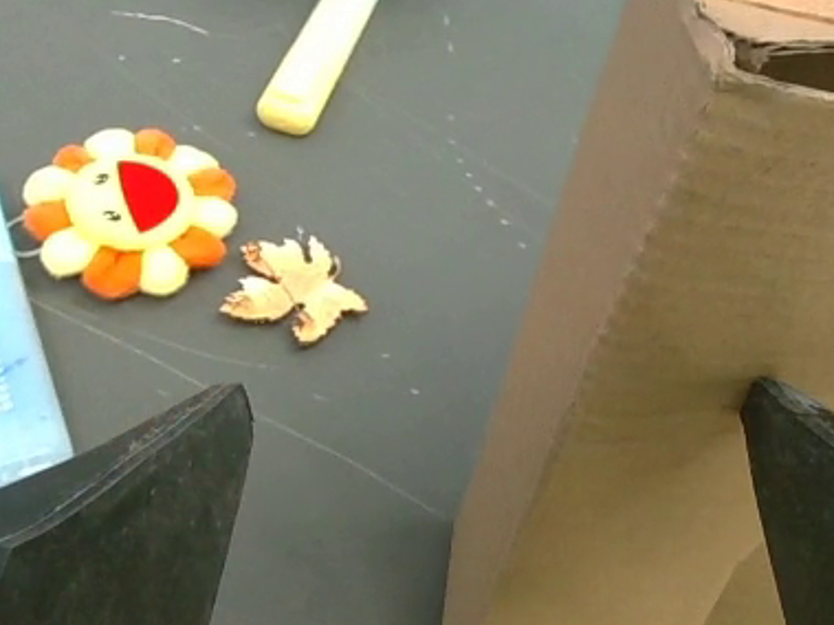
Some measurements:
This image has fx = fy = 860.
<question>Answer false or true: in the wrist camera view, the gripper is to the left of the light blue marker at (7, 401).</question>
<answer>False.</answer>
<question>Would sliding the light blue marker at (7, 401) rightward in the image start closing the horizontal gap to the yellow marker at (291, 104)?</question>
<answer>Yes.</answer>
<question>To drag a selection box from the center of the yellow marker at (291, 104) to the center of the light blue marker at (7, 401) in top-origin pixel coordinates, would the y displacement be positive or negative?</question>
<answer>Positive.</answer>
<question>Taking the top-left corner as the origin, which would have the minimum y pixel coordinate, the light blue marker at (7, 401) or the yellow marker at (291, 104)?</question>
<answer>The yellow marker.</answer>
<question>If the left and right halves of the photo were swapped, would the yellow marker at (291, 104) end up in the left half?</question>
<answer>No.</answer>
